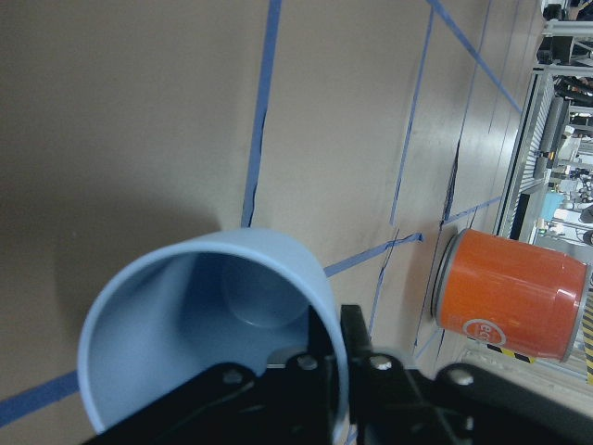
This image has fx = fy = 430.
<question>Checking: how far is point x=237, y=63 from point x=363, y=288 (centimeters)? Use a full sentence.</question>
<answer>The distance separating point x=237, y=63 and point x=363, y=288 is roughly 28.1 cm.</answer>
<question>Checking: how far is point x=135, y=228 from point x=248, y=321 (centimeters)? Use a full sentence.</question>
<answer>The distance separating point x=135, y=228 and point x=248, y=321 is roughly 7.7 cm.</answer>
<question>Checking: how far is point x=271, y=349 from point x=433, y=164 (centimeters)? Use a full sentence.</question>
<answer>The distance separating point x=271, y=349 and point x=433, y=164 is roughly 39.6 cm.</answer>
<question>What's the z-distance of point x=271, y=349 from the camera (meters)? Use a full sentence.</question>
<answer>In this image, the depth of point x=271, y=349 is roughly 0.208 m.</answer>
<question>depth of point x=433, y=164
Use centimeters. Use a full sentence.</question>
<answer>From where the picture was taken, point x=433, y=164 is about 53.8 cm away.</answer>
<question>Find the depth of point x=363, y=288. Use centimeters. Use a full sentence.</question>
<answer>Looking through the camera, point x=363, y=288 is about 43.0 cm away.</answer>
